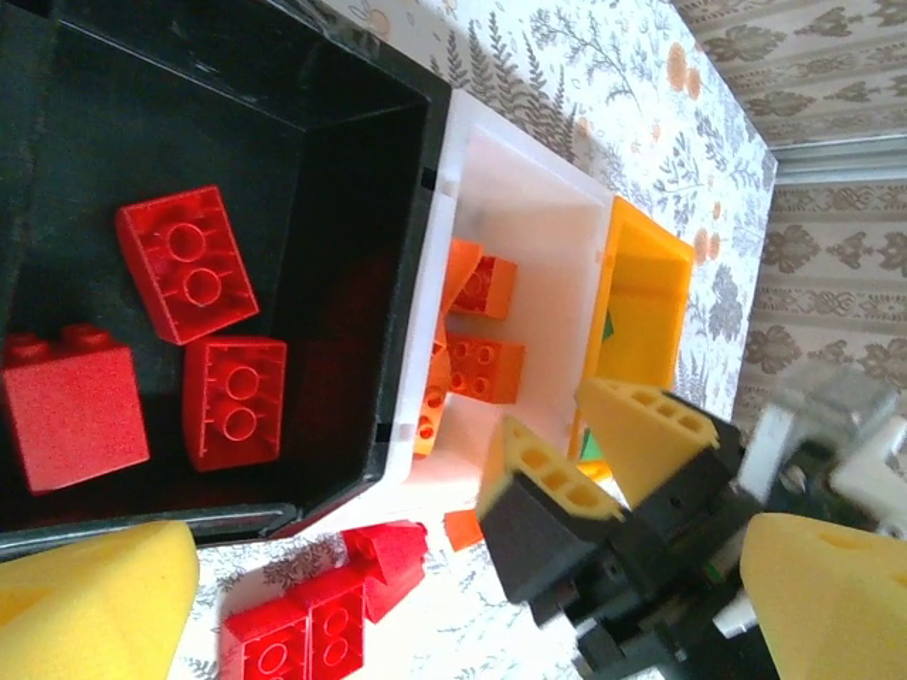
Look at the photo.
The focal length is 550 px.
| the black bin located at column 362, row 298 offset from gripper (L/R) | left: 37 millimeters |
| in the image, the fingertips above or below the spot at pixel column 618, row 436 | below |
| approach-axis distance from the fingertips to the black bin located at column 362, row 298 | 115 millimeters |
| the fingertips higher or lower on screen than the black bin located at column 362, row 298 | lower |
